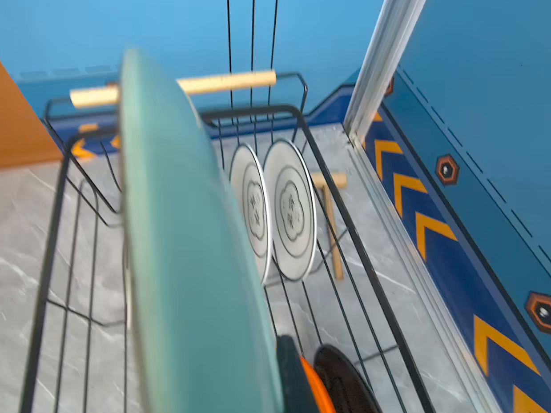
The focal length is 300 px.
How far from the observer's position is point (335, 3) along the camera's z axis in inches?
17.49

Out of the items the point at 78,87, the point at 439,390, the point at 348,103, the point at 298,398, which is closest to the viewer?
the point at 298,398

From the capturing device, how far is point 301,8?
436 millimetres

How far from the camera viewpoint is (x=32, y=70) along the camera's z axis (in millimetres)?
408

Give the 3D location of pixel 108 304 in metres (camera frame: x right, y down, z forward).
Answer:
(-0.232, 0.126, 0.417)

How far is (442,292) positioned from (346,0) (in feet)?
1.530

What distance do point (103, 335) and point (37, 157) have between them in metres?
0.349

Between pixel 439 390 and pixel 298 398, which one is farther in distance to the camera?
pixel 439 390

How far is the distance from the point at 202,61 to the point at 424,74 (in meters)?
0.353

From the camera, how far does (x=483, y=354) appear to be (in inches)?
18.16

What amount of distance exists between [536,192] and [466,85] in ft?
0.494

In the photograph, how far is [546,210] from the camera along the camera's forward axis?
13.29 inches

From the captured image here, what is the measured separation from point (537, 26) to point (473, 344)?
40.1 cm

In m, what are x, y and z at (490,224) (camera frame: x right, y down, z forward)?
(0.279, 0.020, 0.406)

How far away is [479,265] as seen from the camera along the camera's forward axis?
436 millimetres

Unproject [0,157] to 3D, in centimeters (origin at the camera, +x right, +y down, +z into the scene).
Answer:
(-49.3, -8.2, 50.9)

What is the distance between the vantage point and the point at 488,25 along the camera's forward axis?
0.351 meters

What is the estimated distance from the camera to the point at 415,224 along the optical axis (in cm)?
55.0

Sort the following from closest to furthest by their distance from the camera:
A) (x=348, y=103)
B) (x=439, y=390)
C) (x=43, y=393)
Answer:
1. (x=43, y=393)
2. (x=439, y=390)
3. (x=348, y=103)

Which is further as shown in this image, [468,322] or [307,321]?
[468,322]

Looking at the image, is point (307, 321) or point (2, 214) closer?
point (307, 321)

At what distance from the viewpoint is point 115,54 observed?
42.1 cm

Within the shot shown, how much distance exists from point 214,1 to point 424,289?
1.691ft
